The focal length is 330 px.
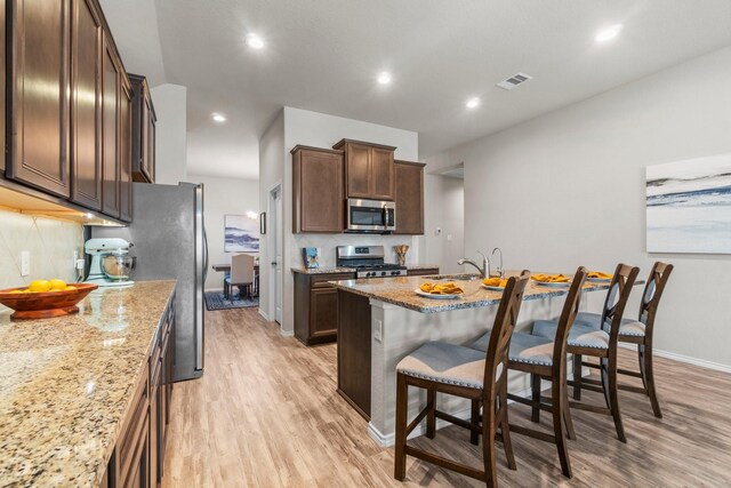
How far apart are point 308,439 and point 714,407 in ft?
9.42

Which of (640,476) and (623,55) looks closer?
(640,476)

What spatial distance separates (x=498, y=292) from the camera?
1.96 m

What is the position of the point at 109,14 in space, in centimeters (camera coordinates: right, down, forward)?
(-192, -172, 249)

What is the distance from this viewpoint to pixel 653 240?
3.49m

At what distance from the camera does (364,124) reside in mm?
4930

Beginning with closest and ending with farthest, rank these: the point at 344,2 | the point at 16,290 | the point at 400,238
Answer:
the point at 16,290
the point at 344,2
the point at 400,238

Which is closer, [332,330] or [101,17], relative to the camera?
[101,17]

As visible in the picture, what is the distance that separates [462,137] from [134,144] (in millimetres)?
4717

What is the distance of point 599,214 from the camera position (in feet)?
13.1

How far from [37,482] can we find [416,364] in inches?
55.6

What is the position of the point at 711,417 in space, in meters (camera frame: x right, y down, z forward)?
(2.33, 1.17, 2.25)

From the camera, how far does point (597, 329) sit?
224 cm

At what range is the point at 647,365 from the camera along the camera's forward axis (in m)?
2.23

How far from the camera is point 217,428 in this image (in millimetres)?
2180

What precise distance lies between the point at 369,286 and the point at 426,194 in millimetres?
5095

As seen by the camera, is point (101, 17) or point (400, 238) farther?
point (400, 238)

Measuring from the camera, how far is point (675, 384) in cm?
277

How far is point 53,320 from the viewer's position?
1.30 m

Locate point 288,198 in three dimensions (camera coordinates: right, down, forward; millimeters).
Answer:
(-1010, -598, 4363)

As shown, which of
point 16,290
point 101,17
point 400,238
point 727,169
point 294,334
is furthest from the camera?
point 400,238

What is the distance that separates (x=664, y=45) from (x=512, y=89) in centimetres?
133

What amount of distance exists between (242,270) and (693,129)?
23.0ft
